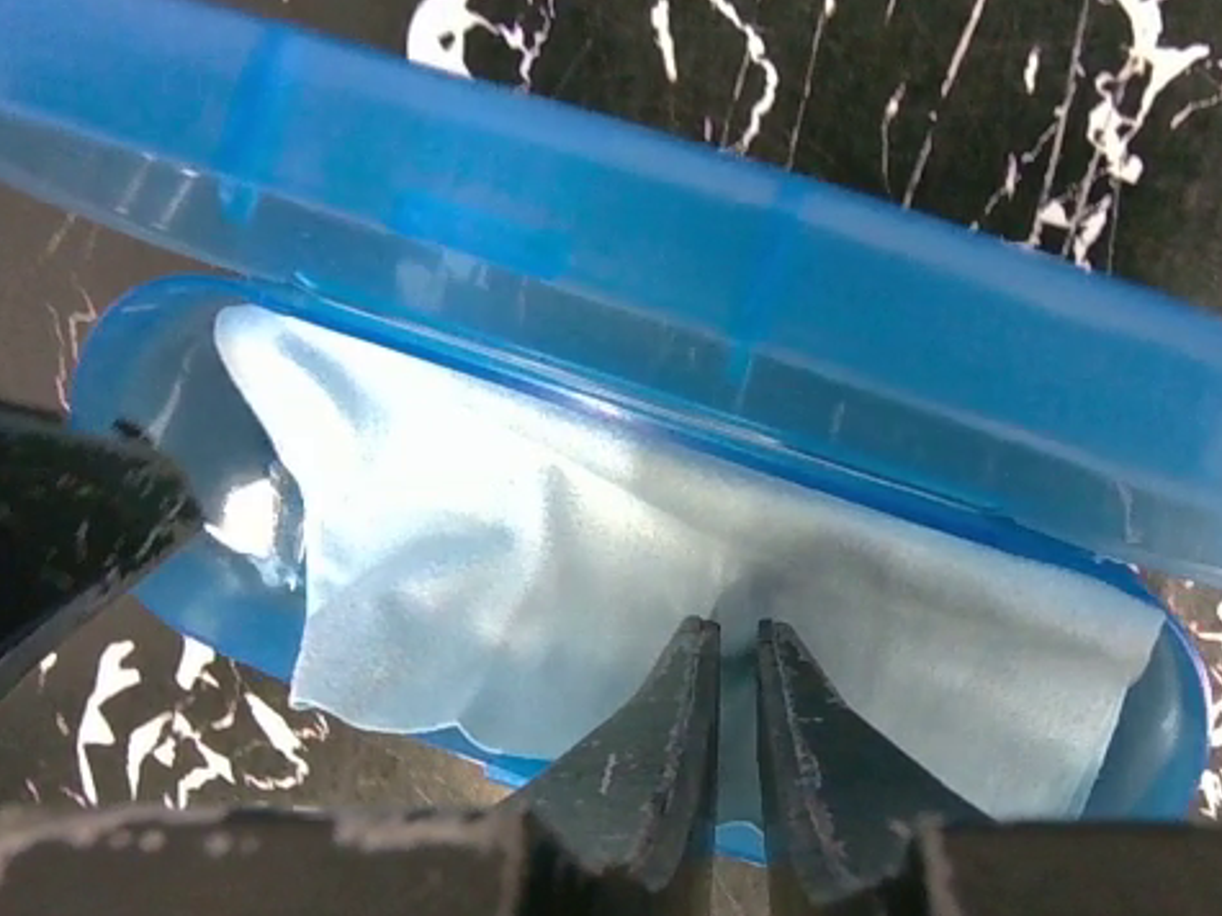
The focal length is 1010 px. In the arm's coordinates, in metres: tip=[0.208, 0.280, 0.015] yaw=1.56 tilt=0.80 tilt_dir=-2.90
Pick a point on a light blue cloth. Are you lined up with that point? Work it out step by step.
Light blue cloth: at (510, 551)
Where the gripper would land if lowered vertically: (734, 654)
Offset right in the image ~ -0.031 m
Offset up in the image ~ 0.016 m
Image right, in the arm's axes = (cos(yaw), sin(yaw)) = (cos(1.56), sin(1.56)) = (0.011, 1.000)
Image up, in the arm's axes = (-sin(yaw), cos(yaw)) = (-1.000, 0.011)
Move = offset right * image right + offset up * image up = -0.031 * (0.011, 1.000) + 0.016 * (-1.000, 0.011) = (-0.016, -0.031) m
Target = tip + move = (0.208, 0.280) + (-0.016, -0.031) = (0.192, 0.249) m
Length of the move = sqrt((-0.016)**2 + (-0.031)**2) = 0.035 m
Lined up (within 0.02 m)? 0.035 >= 0.02, so no
